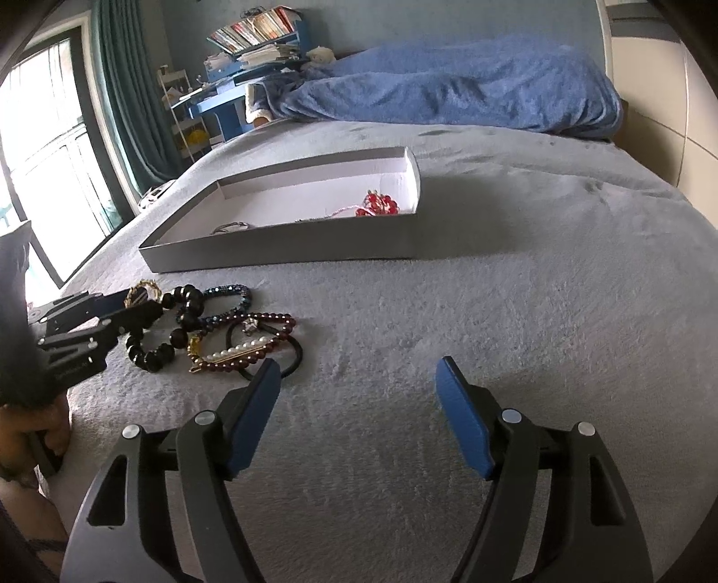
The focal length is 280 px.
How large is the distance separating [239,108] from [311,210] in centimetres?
201.1

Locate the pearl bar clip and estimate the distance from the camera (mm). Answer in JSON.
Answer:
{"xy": [244, 352], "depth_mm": 156}

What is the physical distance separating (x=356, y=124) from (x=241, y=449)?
880 millimetres

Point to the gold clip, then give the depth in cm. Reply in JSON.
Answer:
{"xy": [143, 287], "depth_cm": 18.6}

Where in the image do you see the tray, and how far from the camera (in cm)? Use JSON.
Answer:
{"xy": [287, 250], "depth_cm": 21.1}

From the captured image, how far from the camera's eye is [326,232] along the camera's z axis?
194 mm

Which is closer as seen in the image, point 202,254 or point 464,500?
point 464,500

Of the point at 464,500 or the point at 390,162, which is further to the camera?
the point at 390,162

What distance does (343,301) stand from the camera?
181 millimetres

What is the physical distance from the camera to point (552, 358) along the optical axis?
121 millimetres

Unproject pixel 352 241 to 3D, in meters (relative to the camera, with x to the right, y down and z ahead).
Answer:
(-0.002, -0.038, 0.198)

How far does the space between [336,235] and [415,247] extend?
5.7 cm

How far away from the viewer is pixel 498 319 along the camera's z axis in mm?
148

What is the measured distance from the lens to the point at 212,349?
0.540 feet

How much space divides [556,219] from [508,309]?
0.15 meters

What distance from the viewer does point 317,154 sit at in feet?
1.61

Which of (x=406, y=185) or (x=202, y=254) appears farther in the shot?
(x=406, y=185)

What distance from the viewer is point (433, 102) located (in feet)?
2.32

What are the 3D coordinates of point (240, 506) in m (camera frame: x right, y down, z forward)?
(-0.052, 0.096, 0.089)

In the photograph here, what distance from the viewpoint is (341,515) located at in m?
0.09

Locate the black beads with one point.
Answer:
(179,323)
